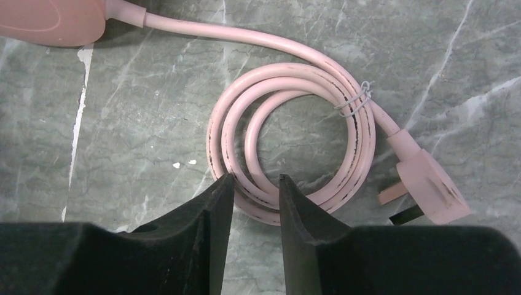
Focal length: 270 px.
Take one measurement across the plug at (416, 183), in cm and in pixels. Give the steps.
Real span ~ 3.5 cm
Edges: (387, 202), (441, 167)
Apparent span = sqrt((441 - 387)**2 + (202 - 167)**2) = 64 px
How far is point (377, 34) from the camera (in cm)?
15.2
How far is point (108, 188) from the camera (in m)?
0.171
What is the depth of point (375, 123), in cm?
15.4
